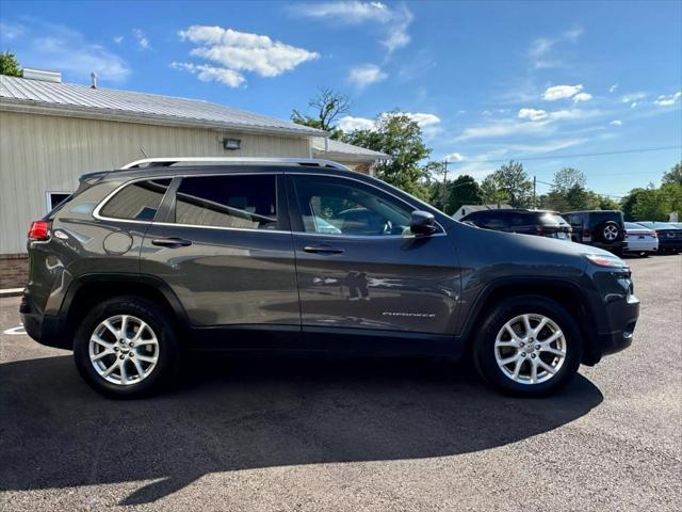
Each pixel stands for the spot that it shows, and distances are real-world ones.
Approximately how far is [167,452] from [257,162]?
7.36ft

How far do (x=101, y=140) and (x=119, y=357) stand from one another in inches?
319

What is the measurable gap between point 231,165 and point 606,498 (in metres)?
3.37

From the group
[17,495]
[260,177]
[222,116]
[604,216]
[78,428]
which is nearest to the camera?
[17,495]

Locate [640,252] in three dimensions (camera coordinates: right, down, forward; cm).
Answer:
(1197, -15, 1836)

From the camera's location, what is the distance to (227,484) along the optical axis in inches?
100

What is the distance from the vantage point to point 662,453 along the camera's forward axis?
2.93 metres

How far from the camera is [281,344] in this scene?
11.9 feet

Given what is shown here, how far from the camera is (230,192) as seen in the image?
12.3ft

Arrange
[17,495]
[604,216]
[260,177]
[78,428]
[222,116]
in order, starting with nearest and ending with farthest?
1. [17,495]
2. [78,428]
3. [260,177]
4. [222,116]
5. [604,216]

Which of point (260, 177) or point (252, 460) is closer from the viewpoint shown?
point (252, 460)

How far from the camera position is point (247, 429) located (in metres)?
3.19

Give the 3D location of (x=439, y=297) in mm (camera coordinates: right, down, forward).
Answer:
(761, 317, 3553)

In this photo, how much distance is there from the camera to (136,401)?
365 cm

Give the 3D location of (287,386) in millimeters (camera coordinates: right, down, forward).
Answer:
(-464, 1125, 3963)

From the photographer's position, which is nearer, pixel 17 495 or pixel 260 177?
pixel 17 495

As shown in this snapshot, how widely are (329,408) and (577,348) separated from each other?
2011 mm

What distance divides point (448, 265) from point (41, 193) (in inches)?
370

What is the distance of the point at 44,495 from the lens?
2428mm

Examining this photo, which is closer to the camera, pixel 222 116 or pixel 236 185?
pixel 236 185

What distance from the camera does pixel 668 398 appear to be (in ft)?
12.5

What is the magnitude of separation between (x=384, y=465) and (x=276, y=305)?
1.42m
